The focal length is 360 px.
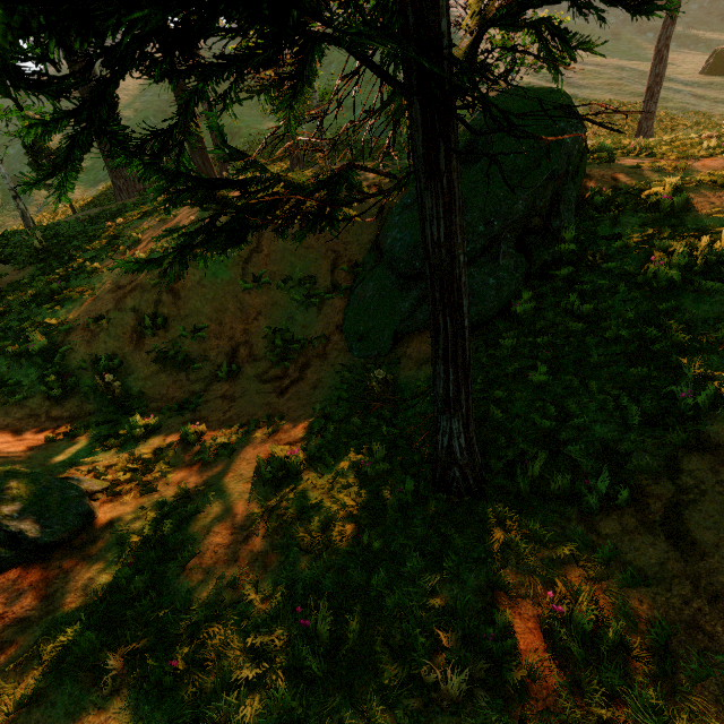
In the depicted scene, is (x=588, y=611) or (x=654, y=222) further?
(x=654, y=222)

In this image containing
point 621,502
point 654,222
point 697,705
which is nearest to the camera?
point 697,705

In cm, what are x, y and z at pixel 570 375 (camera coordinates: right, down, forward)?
(327, 20, 568)

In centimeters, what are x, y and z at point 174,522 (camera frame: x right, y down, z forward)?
(-255, 218, 493)

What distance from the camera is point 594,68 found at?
3544 cm

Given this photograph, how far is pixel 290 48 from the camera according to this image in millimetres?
2283

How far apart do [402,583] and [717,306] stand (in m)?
5.87

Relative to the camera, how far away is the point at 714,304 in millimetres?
5293

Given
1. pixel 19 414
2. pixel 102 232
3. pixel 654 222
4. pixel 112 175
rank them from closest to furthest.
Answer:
pixel 654 222 < pixel 19 414 < pixel 102 232 < pixel 112 175

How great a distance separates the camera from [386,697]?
296 cm

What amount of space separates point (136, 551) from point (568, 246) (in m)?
8.55

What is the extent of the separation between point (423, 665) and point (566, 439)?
3.39m

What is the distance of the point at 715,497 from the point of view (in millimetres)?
3818

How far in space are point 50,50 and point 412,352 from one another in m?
6.68

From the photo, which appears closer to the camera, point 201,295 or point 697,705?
point 697,705

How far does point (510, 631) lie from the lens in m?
3.29

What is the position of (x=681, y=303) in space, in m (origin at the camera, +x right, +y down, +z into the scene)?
(4.89, -0.89, 5.54)

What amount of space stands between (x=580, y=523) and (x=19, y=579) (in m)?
6.46

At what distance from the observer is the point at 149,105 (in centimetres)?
4112

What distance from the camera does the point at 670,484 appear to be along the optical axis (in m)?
4.09

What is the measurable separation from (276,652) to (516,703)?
205 cm

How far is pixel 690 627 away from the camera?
9.98 ft

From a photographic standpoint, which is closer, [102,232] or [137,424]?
[137,424]
